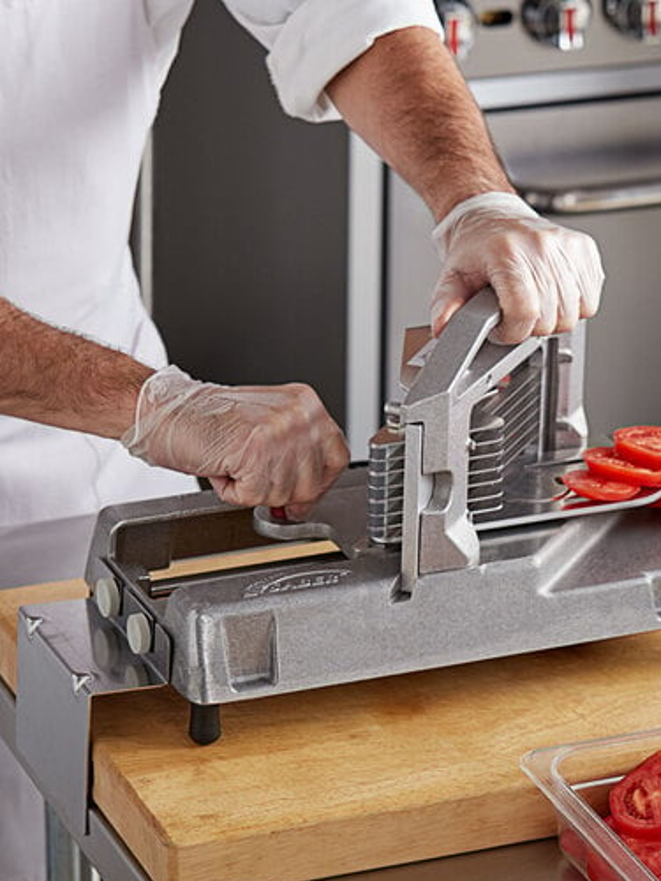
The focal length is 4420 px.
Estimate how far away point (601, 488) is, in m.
2.594
